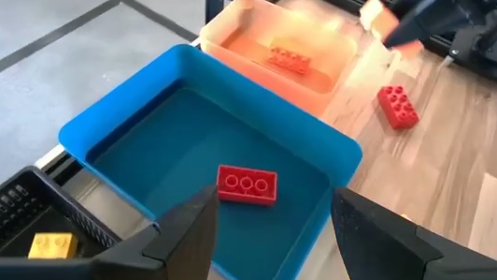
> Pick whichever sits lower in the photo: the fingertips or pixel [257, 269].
Pixel [257, 269]
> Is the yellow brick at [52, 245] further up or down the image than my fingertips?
Down
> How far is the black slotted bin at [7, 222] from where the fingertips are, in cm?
Approx. 30 cm
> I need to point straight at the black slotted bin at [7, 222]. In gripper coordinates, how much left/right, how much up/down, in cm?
Left: 24 cm, down: 10 cm
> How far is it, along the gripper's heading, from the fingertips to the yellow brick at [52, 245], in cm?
Approx. 13 cm
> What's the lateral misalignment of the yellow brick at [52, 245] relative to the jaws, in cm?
Left: 19 cm
